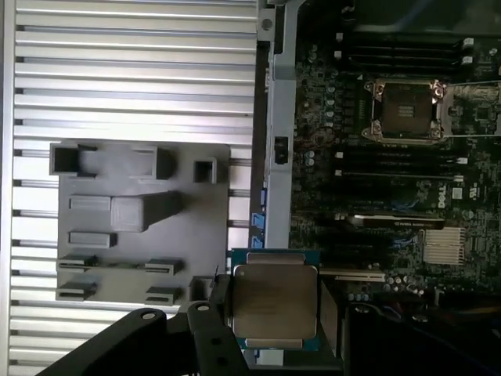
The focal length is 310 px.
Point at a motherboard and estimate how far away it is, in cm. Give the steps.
Location: (397, 168)
Edge pixels: (395, 37), (395, 293)
Span in the image = 293 - 37 = 256 px
Real span ~ 30.7 cm
Distance from the camera = focal length * real span / span in the image = 310 * 30.7 / 256 = 37.2 cm
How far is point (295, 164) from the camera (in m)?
0.37
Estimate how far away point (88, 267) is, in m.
0.38
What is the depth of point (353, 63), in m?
0.36
